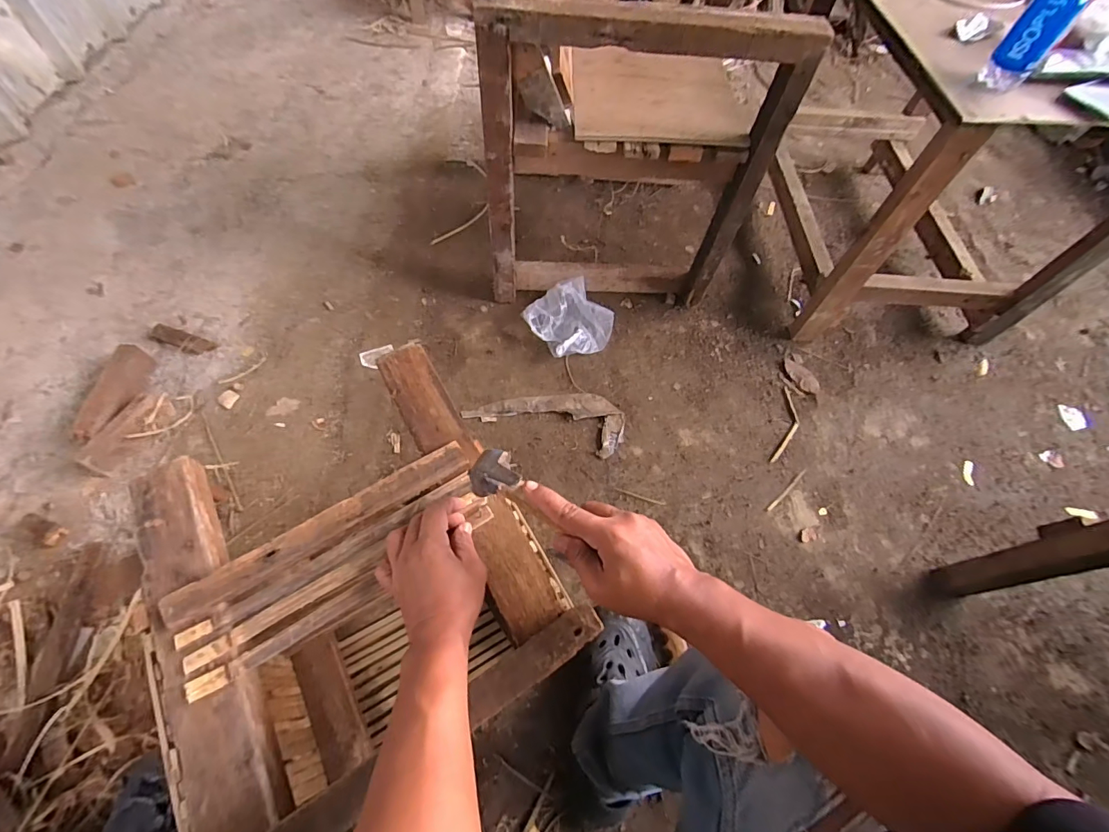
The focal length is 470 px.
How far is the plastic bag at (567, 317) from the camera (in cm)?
105.9
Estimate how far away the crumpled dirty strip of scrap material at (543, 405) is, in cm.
97.2
